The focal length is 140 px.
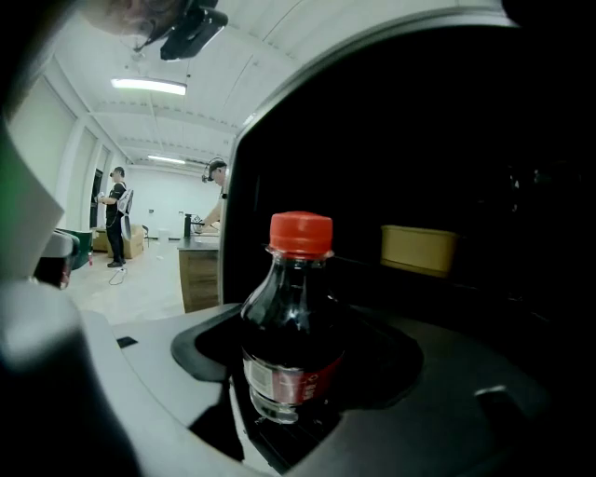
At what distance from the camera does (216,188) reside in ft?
17.570

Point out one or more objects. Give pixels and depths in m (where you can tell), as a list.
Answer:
- soda bottle (293, 307)
- yellow box (419, 249): 0.144 m

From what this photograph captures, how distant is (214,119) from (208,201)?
146.18 inches

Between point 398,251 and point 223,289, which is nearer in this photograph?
point 398,251

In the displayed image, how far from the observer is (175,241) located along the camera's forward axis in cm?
444.7

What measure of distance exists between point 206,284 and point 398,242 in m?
0.913

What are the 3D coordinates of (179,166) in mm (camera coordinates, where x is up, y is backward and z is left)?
(2614, -4020, 4449)

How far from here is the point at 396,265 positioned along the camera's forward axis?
0.168 meters

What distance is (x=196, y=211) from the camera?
16.392 ft

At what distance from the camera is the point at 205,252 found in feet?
2.309

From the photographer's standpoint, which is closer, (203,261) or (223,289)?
(223,289)

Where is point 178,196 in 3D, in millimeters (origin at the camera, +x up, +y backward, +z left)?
(1567, -4439, 4703)

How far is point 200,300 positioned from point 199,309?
0.213 feet

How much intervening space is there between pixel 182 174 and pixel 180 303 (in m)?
5.550

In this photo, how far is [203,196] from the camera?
5063 millimetres

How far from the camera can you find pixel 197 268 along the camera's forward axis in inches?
26.79

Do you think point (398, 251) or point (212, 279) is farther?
point (212, 279)

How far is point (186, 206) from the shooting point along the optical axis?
471.9 centimetres
